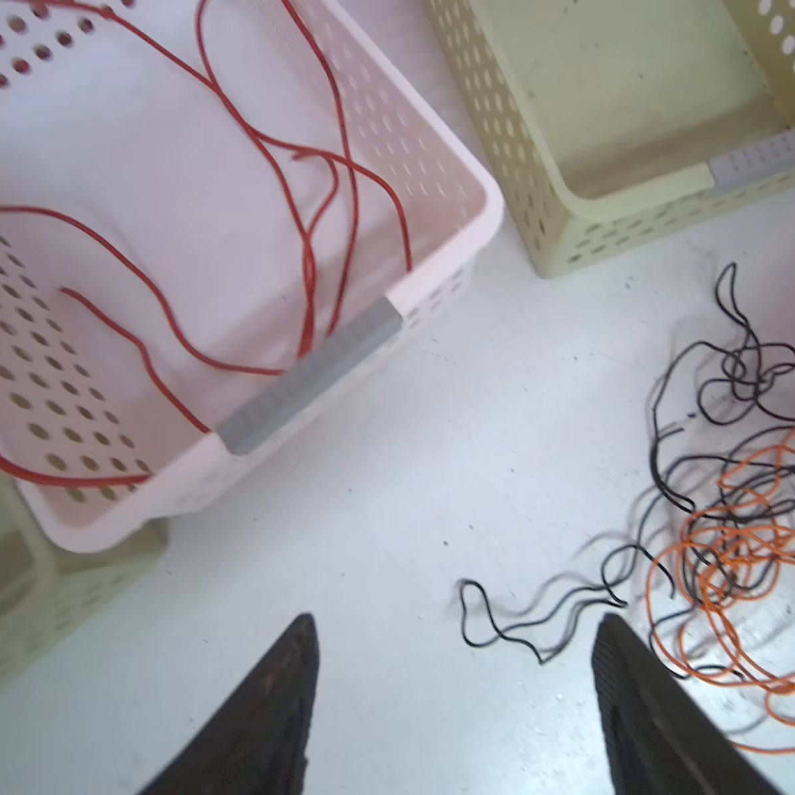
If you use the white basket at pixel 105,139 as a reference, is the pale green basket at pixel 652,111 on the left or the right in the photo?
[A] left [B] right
B
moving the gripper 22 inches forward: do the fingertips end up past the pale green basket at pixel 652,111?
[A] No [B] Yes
B
